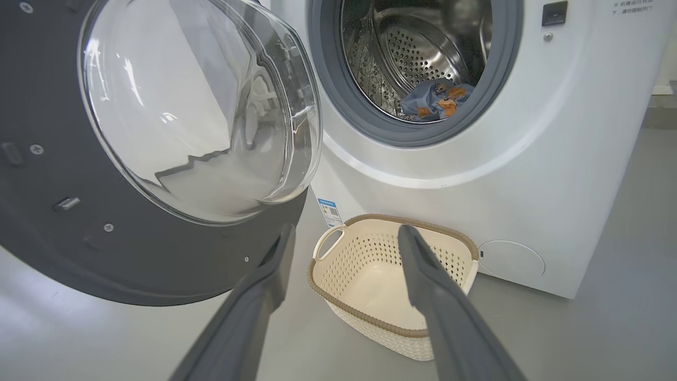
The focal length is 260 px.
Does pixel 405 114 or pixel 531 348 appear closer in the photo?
pixel 531 348

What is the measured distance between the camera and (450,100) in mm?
456

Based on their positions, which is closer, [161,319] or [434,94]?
[434,94]

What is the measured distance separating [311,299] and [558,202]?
0.48 metres

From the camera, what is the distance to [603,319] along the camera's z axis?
0.37 meters

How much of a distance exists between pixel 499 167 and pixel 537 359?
283mm

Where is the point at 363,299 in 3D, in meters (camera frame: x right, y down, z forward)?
(0.053, 0.228, 0.534)

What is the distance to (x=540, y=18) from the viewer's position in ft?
0.83

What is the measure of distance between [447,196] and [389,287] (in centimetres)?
23.8

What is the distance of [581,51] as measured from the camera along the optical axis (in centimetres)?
24.2

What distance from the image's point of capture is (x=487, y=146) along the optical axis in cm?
35.8

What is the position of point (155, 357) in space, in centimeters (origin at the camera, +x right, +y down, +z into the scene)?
(-40.3, 37.1, 55.1)

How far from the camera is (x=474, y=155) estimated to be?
37.6 cm

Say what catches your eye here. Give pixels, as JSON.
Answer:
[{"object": "basket", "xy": [370, 318]}]

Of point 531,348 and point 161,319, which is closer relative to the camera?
point 531,348

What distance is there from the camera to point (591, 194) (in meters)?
0.29

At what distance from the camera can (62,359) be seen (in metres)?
0.61

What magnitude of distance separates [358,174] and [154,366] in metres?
0.60
